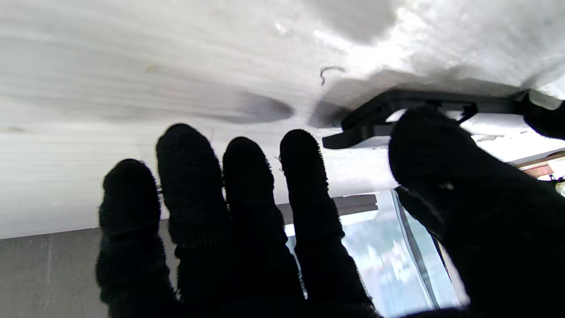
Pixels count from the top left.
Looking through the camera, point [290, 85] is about 8.6 cm away.
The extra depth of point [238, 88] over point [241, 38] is 2.1 cm.
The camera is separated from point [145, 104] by 8.0 cm.
